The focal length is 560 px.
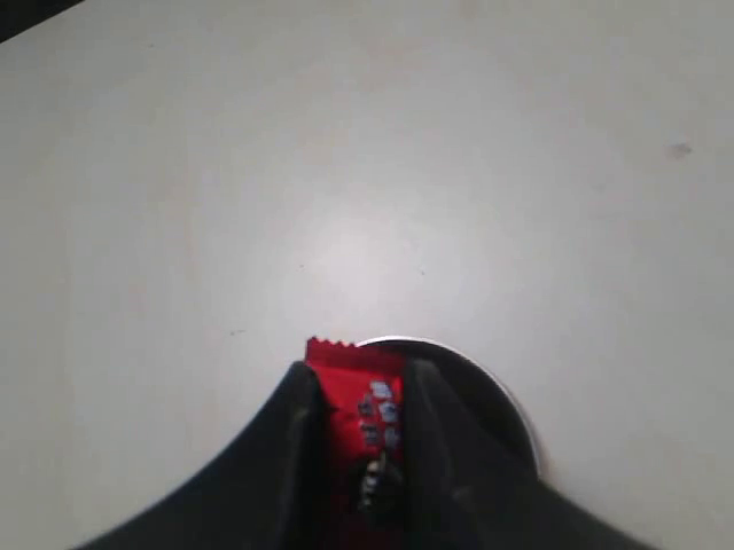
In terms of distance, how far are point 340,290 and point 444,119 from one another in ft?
0.35

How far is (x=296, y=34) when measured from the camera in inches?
14.56

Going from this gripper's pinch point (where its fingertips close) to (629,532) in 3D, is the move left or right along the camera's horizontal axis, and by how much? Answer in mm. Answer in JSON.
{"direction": "right", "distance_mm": 80}

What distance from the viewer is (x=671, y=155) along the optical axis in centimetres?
23.8

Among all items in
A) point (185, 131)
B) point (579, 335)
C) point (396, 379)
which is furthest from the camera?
point (185, 131)

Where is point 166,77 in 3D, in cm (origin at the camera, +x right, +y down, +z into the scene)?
(-13.5, -11.8, 38.7)

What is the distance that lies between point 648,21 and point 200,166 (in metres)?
0.25

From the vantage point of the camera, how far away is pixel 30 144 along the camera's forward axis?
0.39 m

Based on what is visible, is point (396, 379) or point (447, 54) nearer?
point (396, 379)

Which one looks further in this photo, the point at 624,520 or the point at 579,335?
the point at 579,335

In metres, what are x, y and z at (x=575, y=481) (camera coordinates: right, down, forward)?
(0.067, 0.074, 0.183)

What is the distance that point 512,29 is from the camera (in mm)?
311

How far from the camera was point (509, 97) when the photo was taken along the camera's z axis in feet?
0.93

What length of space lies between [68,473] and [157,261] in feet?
0.34

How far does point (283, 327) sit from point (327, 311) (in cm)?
2.1

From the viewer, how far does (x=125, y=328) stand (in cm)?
27.4

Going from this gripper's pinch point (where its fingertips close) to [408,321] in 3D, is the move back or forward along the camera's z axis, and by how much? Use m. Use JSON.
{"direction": "forward", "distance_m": 0.111}

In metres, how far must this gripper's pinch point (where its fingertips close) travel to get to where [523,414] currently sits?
0.10

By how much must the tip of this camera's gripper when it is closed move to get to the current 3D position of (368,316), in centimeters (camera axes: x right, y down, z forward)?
(0.2, -0.4, 11.8)

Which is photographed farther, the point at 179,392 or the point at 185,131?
the point at 185,131

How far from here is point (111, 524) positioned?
0.22m

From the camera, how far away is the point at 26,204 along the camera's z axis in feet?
1.16

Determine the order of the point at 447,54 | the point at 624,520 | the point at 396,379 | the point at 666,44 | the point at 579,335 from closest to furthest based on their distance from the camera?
the point at 396,379 < the point at 624,520 < the point at 579,335 < the point at 666,44 < the point at 447,54

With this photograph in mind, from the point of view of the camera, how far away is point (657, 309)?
0.20 m

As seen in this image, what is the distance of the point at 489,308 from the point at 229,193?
156 millimetres

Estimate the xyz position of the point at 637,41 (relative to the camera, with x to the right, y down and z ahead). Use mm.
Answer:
(133, -102, 279)
